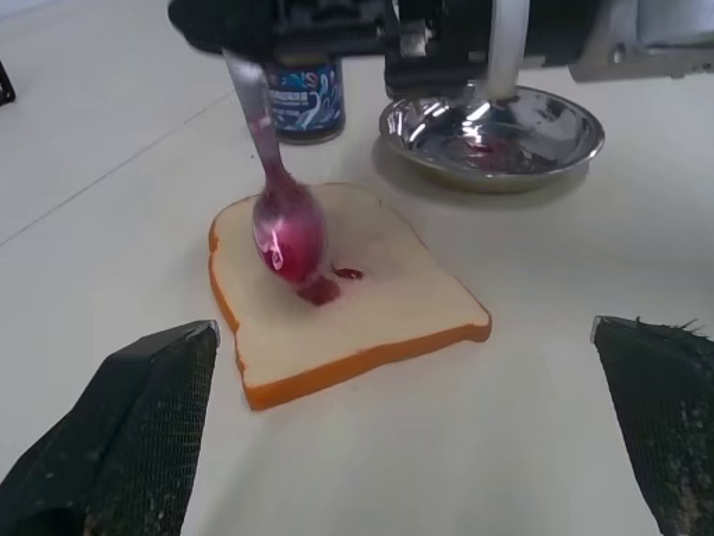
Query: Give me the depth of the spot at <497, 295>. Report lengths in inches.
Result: 10.3
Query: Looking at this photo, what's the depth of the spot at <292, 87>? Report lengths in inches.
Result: 14.1
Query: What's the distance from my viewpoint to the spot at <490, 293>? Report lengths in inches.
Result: 10.3
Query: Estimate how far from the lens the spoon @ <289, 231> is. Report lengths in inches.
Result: 8.0
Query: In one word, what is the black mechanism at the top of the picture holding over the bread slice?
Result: Spoon
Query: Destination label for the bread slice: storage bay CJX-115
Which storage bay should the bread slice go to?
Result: Bay CJX-115
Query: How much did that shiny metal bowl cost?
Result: I can't tell the bowl's price from the photo.
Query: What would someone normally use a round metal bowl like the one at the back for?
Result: It's normally used to hold or mix food.
